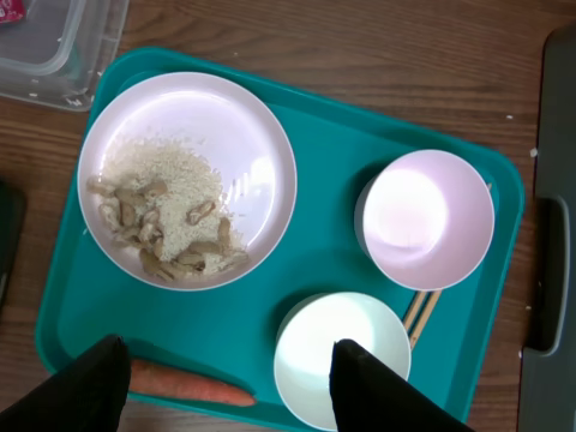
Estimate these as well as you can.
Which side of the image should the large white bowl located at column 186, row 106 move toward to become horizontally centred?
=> right
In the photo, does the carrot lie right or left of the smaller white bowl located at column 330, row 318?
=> left
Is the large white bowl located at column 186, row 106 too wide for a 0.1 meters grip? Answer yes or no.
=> Yes.
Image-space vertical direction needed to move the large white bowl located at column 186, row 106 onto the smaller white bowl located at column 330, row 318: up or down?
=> down
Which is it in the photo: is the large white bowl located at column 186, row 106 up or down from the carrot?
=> up
